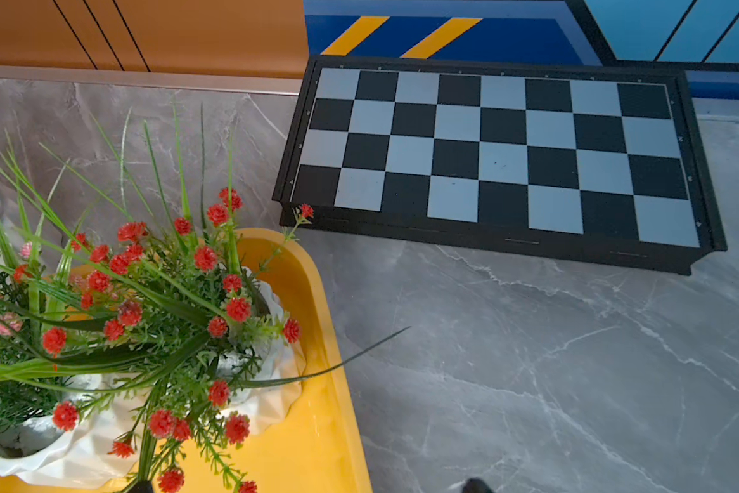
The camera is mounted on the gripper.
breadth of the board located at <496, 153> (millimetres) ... 160
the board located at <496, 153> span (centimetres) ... 31.6
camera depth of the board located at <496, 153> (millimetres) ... 338
